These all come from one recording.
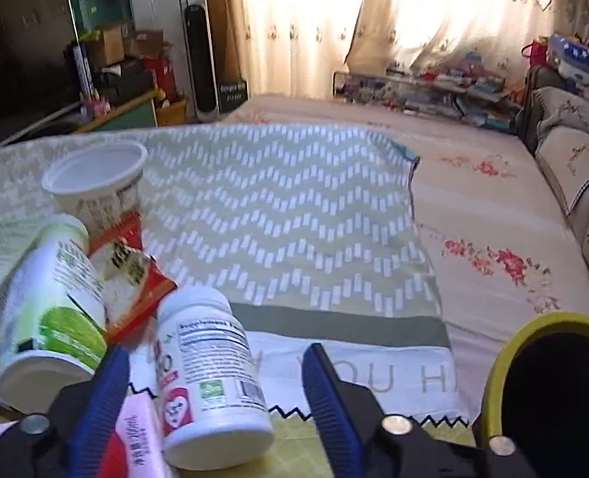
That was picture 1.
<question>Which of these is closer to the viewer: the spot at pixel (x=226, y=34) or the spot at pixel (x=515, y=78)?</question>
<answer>Pretty sure it's the spot at pixel (x=515, y=78).</answer>
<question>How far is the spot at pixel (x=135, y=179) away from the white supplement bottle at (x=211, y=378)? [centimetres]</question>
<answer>Approximately 19.9 centimetres.</answer>
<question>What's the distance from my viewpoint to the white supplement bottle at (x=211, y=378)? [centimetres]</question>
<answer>14.2 centimetres or so.</answer>
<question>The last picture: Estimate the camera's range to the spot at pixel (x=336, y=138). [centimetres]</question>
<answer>It's roughly 39.1 centimetres from the lens.</answer>
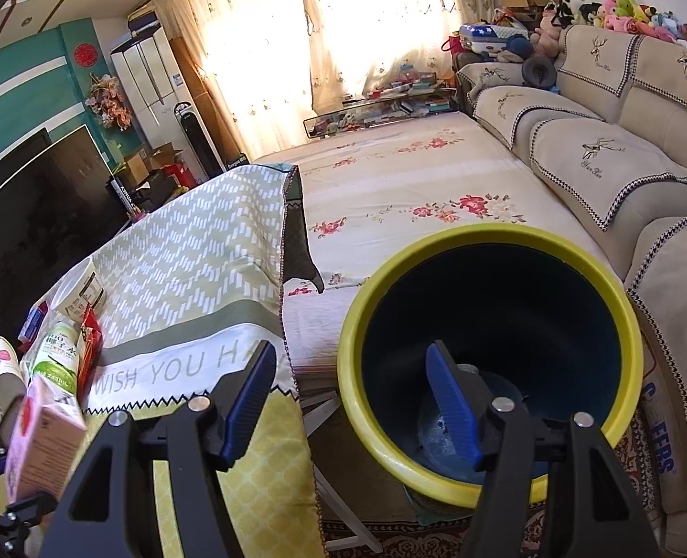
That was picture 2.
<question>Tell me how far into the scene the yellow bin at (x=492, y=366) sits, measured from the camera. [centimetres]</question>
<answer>It's about 28.7 centimetres away.</answer>
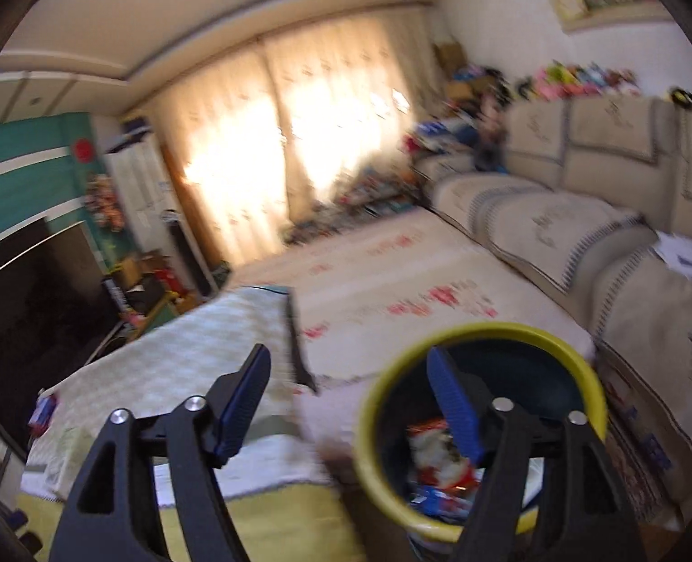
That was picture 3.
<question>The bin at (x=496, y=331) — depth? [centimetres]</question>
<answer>I'd say 27.2 centimetres.</answer>
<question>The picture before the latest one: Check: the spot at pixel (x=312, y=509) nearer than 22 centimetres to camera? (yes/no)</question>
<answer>Yes.</answer>
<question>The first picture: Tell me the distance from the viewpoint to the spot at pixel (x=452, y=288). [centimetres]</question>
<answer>It's 98.8 centimetres away.</answer>
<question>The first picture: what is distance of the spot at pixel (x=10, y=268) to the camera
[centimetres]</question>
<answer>Roughly 20.7 centimetres from the viewpoint.</answer>
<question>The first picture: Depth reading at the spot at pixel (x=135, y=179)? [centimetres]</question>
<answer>Roughly 28.2 centimetres.</answer>
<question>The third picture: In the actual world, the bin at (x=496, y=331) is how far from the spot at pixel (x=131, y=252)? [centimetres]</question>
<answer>They're about 242.5 centimetres apart.</answer>
